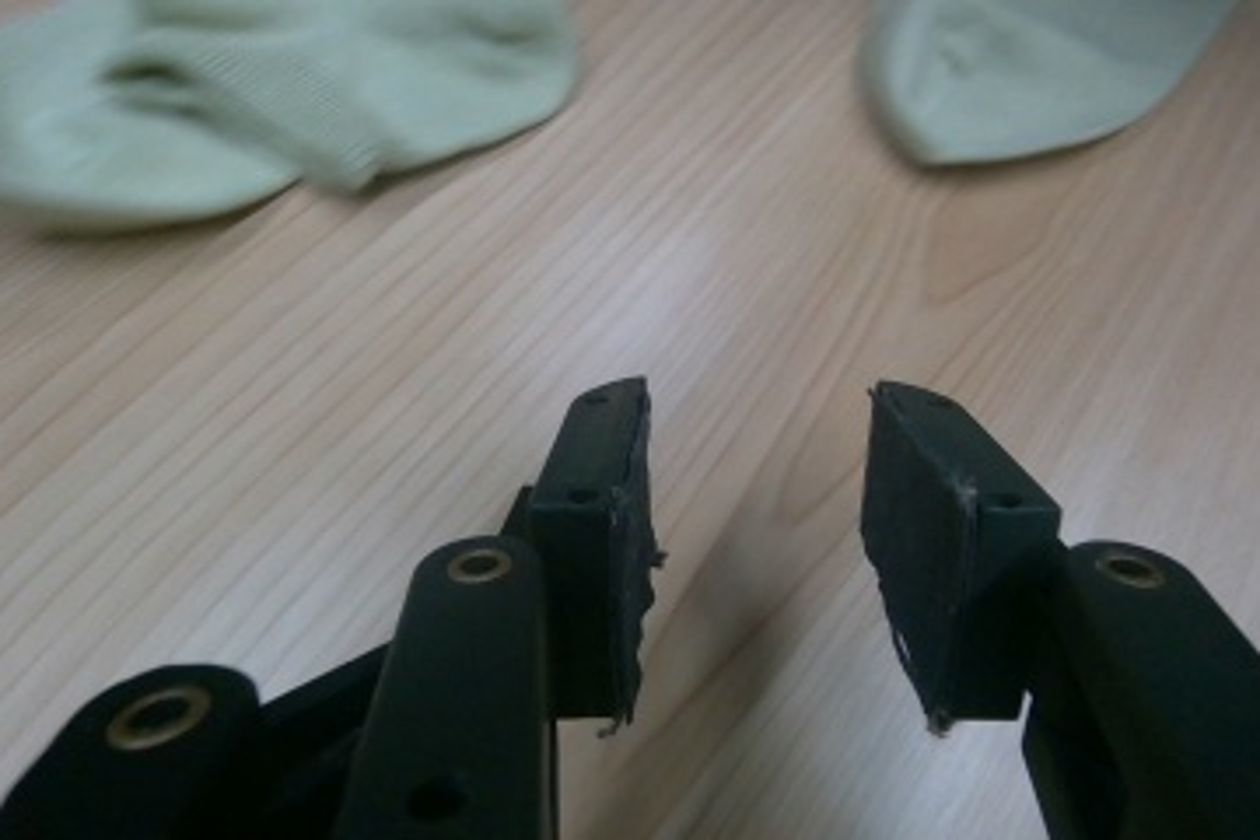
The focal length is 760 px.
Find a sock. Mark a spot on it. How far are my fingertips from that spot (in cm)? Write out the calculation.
Where the fingertips would meet: pixel (758, 464), depth ≈ 11.2 cm
Sock: pixel (1006, 78), depth ≈ 19.1 cm
Forward = object depth - fingertip depth = 19.1 - 11.2 = 7.9 cm
Right of the fingertips ≈ 7.0 cm
Down from the fingertips ≈ -9.3 cm
Distance = sqrt(forward^2 + right^2 + down^2) = sqrt(7.9^2 + 7.0^2 + (-9.3)^2) = 14.1 cm
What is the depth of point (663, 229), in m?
0.163
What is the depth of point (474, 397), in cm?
14.3
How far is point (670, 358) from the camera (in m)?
0.148
